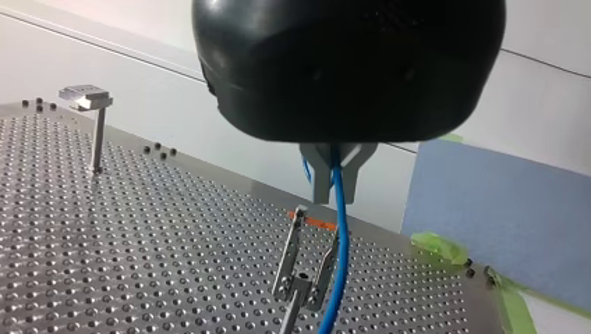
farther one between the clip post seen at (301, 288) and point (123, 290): point (123, 290)
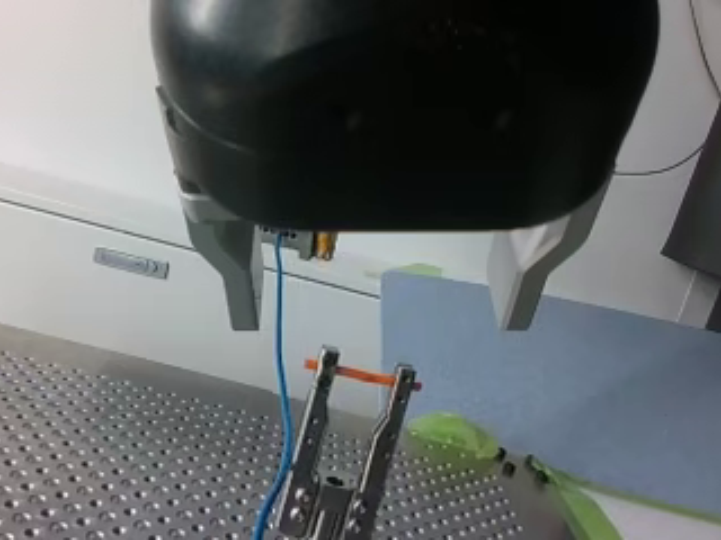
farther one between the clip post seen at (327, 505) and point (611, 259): point (611, 259)
